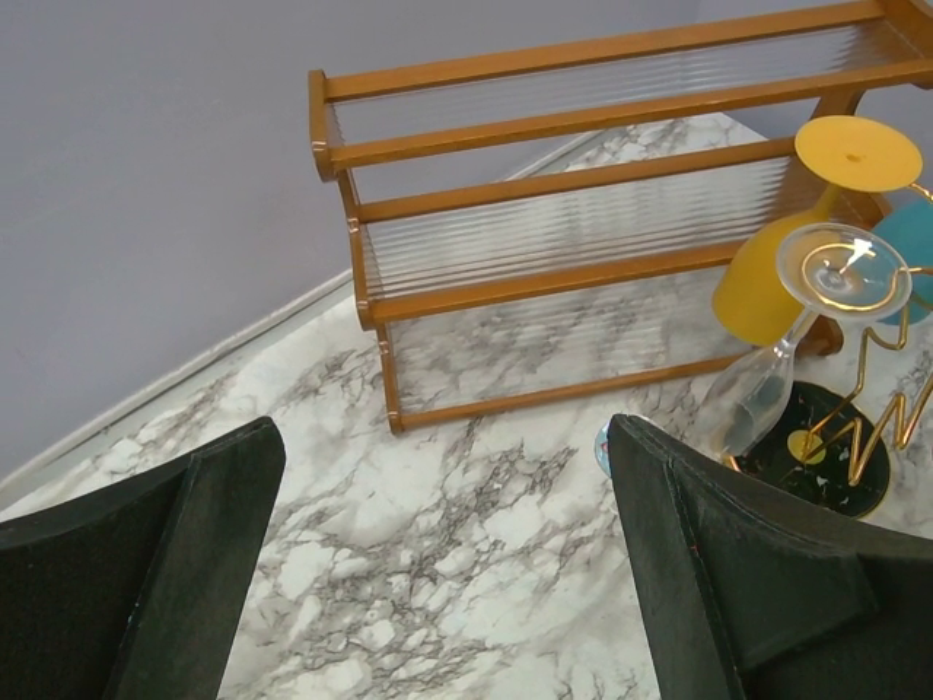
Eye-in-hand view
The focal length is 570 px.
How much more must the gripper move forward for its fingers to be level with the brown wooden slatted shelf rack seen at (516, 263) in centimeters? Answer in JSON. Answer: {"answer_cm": 33.5}
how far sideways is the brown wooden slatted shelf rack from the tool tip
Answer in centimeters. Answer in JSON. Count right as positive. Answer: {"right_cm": 5.3}
